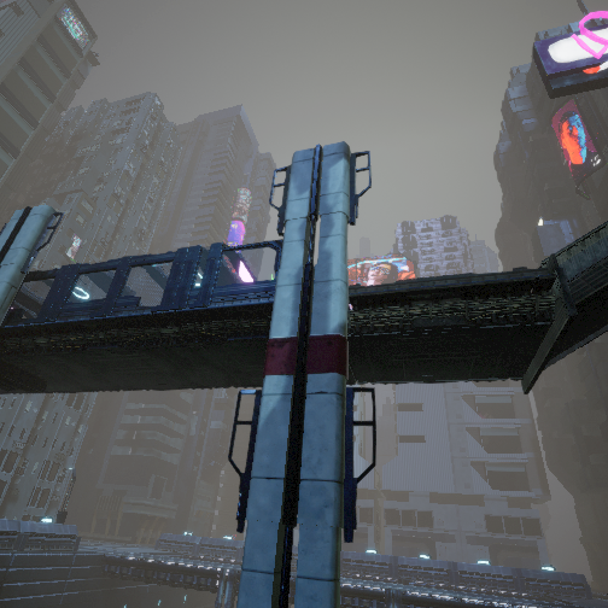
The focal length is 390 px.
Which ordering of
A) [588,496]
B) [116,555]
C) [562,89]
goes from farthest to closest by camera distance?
[588,496] > [116,555] > [562,89]

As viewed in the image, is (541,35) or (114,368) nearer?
(114,368)

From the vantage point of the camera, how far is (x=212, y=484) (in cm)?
7633

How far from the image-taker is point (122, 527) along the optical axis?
58.4 m

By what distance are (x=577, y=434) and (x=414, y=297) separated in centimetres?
6024

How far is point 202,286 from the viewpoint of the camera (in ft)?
46.4

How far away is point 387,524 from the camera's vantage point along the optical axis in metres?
64.5

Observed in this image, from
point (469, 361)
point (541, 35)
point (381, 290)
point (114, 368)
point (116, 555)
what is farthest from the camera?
point (541, 35)

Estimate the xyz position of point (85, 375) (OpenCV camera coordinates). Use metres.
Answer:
(-9.97, 3.31, 17.08)

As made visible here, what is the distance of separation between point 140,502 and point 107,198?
48.3m

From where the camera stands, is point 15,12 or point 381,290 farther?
point 15,12

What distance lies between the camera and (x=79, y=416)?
50.0 metres

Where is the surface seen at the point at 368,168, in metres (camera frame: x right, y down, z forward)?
(2.23, -4.67, 13.87)

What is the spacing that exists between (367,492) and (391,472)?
6.77 m

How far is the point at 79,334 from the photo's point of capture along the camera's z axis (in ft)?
48.2

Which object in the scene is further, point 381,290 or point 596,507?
point 596,507

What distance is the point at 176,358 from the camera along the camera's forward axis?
14.7 meters

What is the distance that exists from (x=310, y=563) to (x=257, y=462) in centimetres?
238

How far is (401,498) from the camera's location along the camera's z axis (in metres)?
68.6

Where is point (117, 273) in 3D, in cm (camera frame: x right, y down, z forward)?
(-772, -122, 1585)

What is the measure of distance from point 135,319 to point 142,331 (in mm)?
504

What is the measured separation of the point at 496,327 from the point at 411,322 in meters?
2.31

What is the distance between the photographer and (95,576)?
33.3 metres
